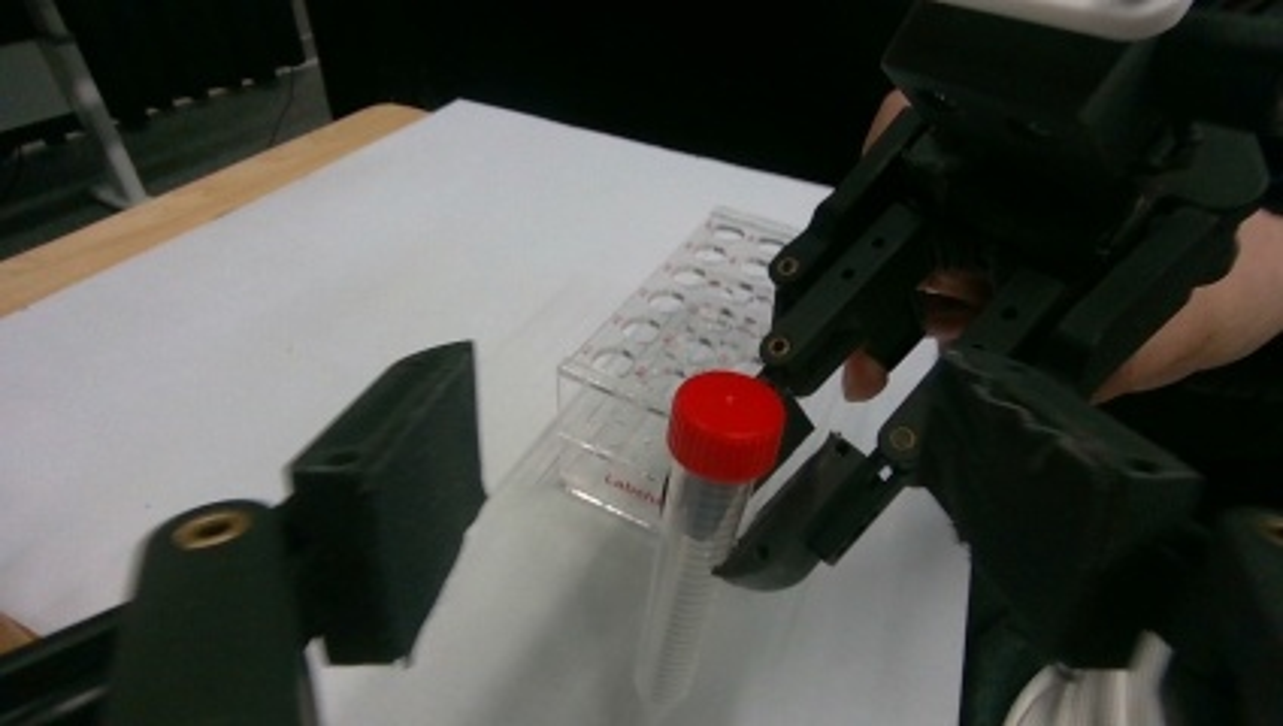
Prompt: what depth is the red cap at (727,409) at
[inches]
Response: 4.7 in

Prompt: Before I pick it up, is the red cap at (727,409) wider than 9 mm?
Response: yes

